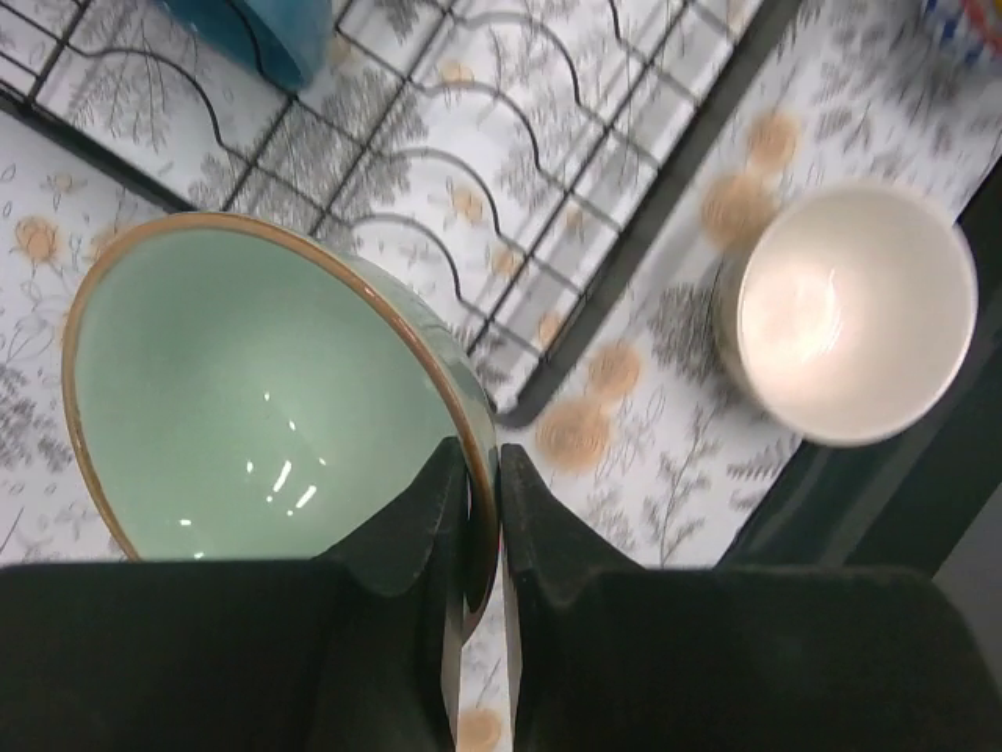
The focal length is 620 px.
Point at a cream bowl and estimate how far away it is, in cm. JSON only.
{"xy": [843, 320], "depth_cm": 33.5}
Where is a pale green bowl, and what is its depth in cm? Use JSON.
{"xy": [262, 387], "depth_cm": 16.0}
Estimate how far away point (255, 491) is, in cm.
16.8
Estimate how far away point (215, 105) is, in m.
0.29
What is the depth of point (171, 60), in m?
0.28
